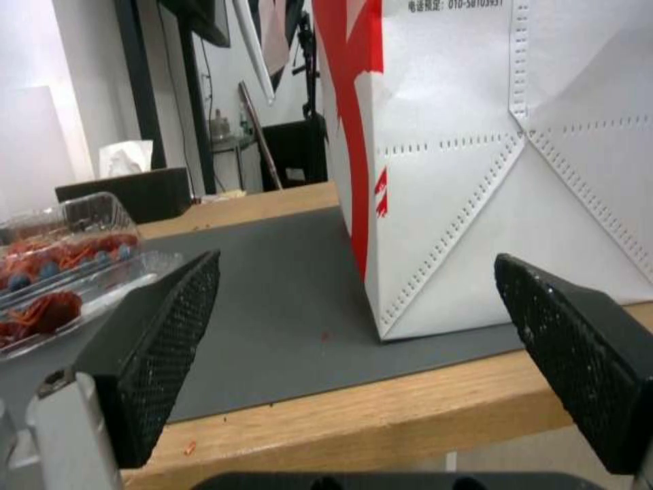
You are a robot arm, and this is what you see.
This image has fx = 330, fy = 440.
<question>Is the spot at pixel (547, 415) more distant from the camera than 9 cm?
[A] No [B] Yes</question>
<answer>[B]</answer>
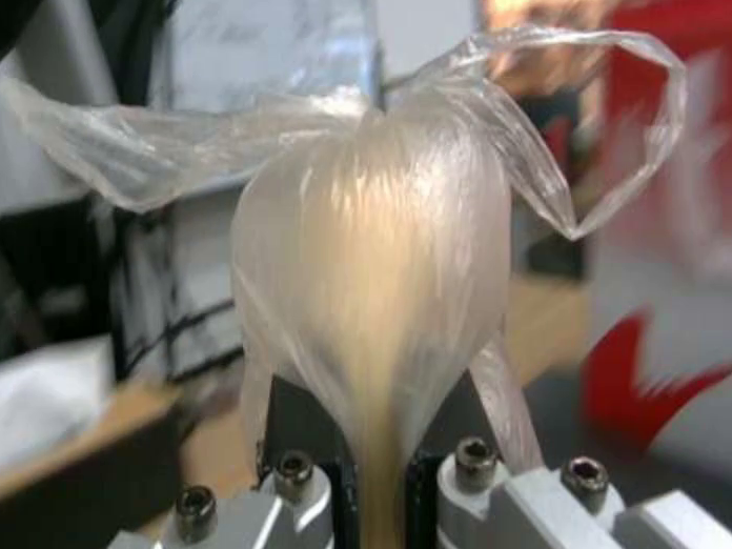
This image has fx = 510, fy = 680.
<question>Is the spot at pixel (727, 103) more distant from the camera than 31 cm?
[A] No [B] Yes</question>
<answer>[B]</answer>
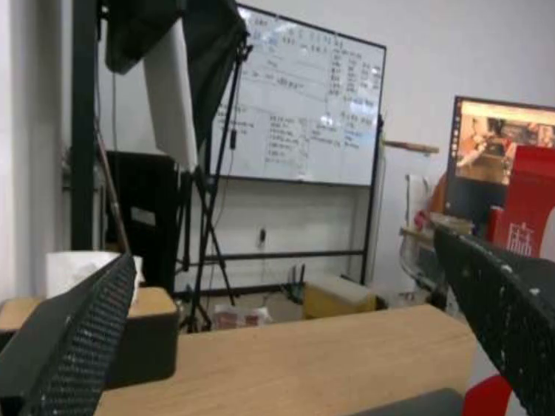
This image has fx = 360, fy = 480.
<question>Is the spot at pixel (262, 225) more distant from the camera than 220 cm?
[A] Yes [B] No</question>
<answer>[A]</answer>
